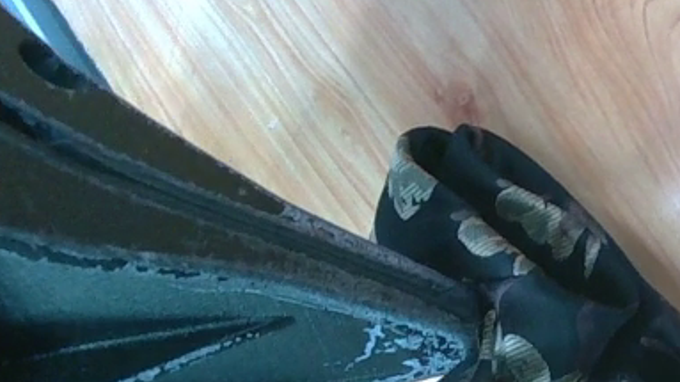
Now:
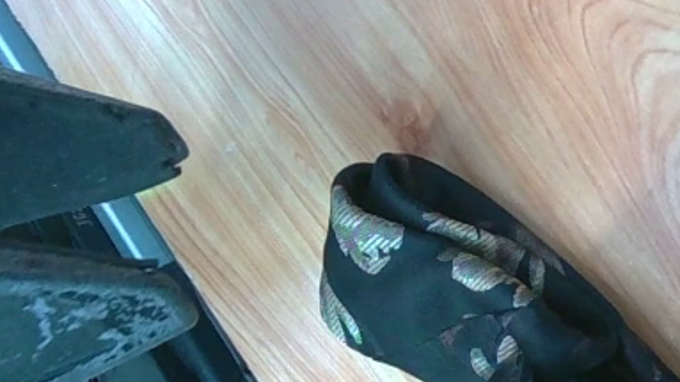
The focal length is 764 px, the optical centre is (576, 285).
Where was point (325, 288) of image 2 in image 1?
hidden
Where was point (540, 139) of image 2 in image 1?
[595, 121]
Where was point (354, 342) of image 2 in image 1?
hidden
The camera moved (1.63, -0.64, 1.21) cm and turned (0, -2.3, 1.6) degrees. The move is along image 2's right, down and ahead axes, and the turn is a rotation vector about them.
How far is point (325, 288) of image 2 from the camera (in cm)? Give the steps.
Match in image 1: hidden, so can't triangulate
Depth ≈ 15.8 cm
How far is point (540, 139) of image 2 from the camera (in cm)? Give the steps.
Match in image 1: (595, 121)
Lens distortion: small
With the camera's turn undone = (595, 121) rotated by (0, 2.3, -1.6) degrees = (621, 120)
Disparity in x = 621 - 540 = 81 px
Pixels from centre = 621 - 576 = 45 px
Depth = (focal length × move right - pixels from centre × move ahead) / disparity = (764 × 1.63 - 45 × 1.21) / 81 = (1245.32 - 54.45) / 81 = 1190.87 / 81 = 14.7 cm
